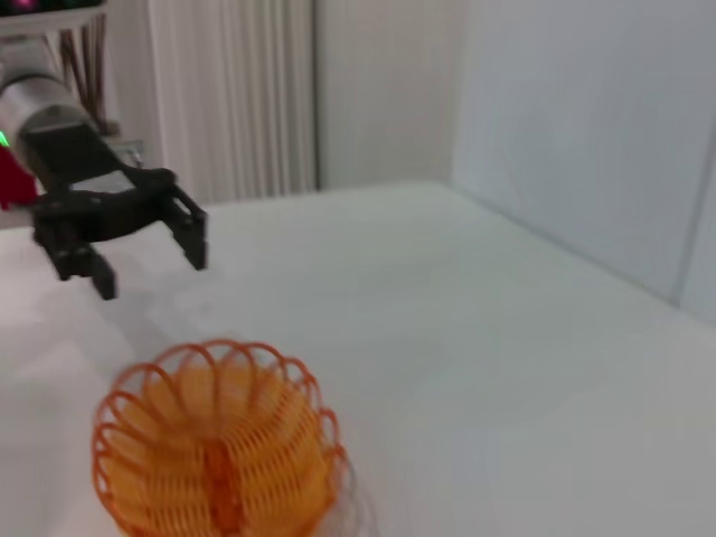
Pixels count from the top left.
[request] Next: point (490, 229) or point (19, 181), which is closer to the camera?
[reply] point (490, 229)
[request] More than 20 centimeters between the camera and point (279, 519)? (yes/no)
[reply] yes
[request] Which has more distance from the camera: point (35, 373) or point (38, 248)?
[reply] point (38, 248)
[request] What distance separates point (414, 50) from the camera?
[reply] about 127.0 centimeters
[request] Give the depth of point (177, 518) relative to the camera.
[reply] about 35.3 centimeters
